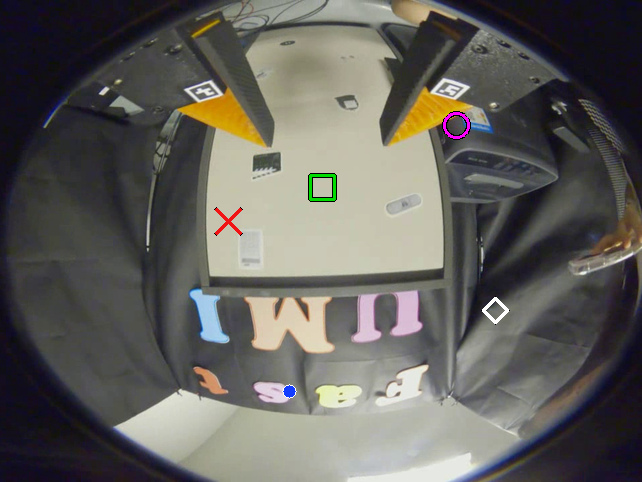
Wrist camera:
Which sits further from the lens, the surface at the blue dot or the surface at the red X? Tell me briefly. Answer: Looks like the surface at the blue dot.
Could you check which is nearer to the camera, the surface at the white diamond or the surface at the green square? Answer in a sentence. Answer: The surface at the green square is closer to the camera.
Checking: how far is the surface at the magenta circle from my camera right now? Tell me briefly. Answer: Approximately 9.5 inches.
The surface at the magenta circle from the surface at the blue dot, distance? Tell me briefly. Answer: ~35.4 inches
